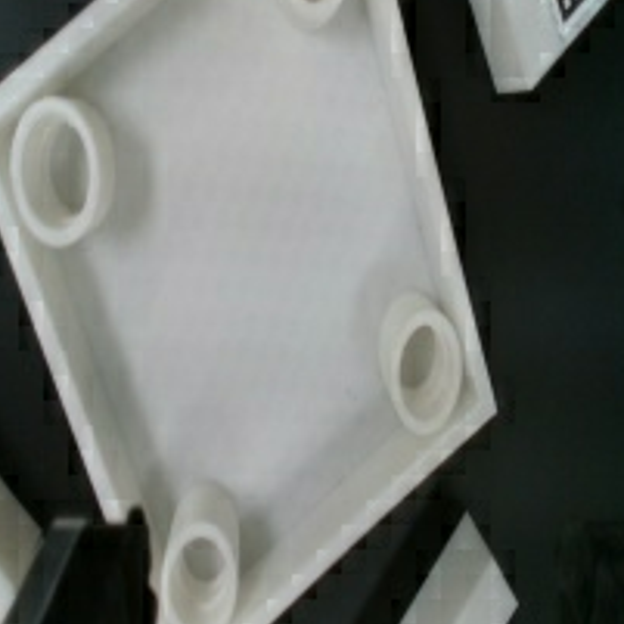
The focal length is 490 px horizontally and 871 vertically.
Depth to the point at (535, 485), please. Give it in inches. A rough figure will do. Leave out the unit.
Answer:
11
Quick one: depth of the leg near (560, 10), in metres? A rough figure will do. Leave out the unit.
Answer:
0.21
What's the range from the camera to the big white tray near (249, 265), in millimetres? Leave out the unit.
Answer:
230
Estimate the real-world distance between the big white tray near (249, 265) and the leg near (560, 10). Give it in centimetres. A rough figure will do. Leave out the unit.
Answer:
15
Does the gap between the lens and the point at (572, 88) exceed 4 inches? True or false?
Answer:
True.
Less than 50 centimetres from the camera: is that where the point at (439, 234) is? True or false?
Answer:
True.
